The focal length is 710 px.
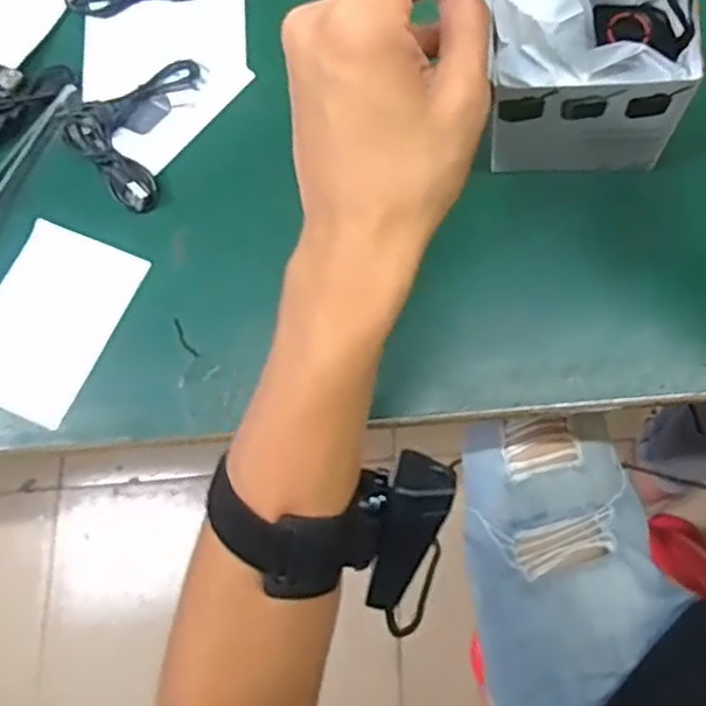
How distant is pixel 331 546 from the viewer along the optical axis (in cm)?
33.4

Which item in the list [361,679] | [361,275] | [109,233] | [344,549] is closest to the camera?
[361,275]

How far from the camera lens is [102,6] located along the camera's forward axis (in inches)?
18.36

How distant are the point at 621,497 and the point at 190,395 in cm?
32.2

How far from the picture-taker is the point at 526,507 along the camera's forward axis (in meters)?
0.537

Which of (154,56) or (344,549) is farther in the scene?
(154,56)

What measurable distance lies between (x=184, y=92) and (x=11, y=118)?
4.00 inches

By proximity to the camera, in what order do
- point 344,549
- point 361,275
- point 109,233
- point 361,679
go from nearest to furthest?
point 361,275 → point 344,549 → point 109,233 → point 361,679

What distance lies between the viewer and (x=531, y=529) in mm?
531

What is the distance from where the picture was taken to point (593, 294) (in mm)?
463

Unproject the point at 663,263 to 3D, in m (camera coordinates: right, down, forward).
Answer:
(0.205, -0.058, 0.433)

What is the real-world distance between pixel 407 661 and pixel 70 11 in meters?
0.943

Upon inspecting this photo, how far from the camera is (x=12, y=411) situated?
434 millimetres

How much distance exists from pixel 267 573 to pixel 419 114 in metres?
0.198

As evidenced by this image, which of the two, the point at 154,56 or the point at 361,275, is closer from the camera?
the point at 361,275

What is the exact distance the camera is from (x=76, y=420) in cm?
42.9

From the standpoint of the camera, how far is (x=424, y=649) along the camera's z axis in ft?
3.612

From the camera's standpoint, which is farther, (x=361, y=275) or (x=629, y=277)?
(x=629, y=277)

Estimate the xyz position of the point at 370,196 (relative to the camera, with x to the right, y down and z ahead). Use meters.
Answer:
(0.008, -0.061, 0.271)

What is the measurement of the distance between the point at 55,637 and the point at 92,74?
95.9 cm

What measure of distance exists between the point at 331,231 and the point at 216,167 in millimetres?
193

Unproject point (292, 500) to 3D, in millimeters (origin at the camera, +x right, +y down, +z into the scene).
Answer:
(-20, 57, 317)

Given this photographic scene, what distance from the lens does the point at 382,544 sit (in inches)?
13.80
